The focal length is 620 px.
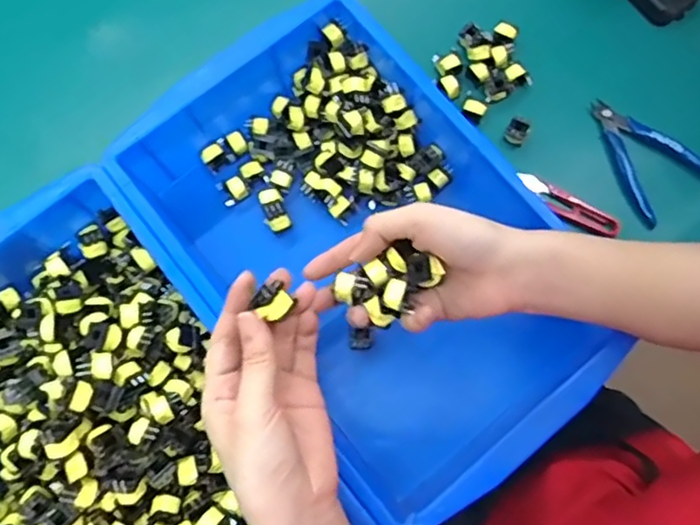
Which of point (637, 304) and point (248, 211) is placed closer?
point (637, 304)

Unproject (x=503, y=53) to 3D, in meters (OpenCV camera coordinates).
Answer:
(0.134, -0.182, 0.536)

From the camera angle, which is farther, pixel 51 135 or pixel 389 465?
pixel 51 135

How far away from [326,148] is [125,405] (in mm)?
254

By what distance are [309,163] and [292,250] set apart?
0.075m

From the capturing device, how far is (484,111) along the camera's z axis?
535 mm

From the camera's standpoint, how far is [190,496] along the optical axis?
1.438 feet

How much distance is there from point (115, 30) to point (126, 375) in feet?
2.710

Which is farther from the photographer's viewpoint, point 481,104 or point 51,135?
point 51,135

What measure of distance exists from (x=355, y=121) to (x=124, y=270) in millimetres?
220

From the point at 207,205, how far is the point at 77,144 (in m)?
0.722

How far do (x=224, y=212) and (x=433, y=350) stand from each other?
0.685 ft

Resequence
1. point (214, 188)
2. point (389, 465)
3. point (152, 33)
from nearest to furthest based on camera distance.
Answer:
1. point (389, 465)
2. point (214, 188)
3. point (152, 33)

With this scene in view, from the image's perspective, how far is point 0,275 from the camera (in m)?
0.504

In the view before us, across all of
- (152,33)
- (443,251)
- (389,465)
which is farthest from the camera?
(152,33)

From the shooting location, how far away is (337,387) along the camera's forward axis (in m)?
0.501

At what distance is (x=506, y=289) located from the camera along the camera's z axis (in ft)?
1.215

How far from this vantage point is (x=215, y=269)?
528 mm

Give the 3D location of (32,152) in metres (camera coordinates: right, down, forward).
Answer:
(-0.552, -0.191, 1.119)

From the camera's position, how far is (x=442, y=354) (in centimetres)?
49.9

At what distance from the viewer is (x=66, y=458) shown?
0.407 metres

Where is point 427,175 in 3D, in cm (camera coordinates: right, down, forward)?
(6.4, -7.2, 51.4)

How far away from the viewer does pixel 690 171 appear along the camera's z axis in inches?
20.69
